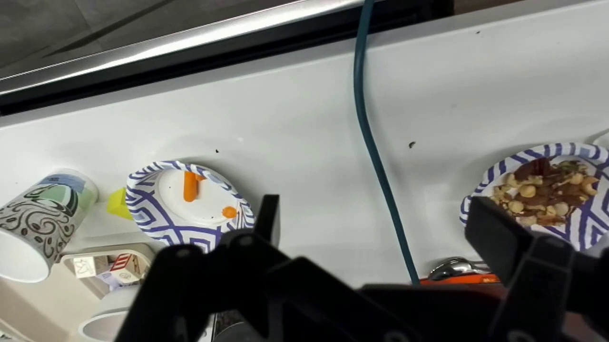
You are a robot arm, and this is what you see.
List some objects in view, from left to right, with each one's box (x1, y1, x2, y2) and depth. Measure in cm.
patterned paper cup: [0, 169, 98, 283], 36.3 cm
beige plastic tray: [60, 244, 154, 299], 49.8 cm
yellow plastic object: [107, 188, 133, 220], 45.2 cm
patterned paper bowl: [126, 161, 255, 252], 43.4 cm
orange plastic object: [184, 171, 198, 202], 41.0 cm
orange plastic object: [222, 206, 237, 218], 44.2 cm
metal spoon: [428, 257, 491, 281], 45.3 cm
patterned paper bowl: [460, 142, 609, 251], 36.5 cm
nut mix: [491, 158, 599, 227], 36.3 cm

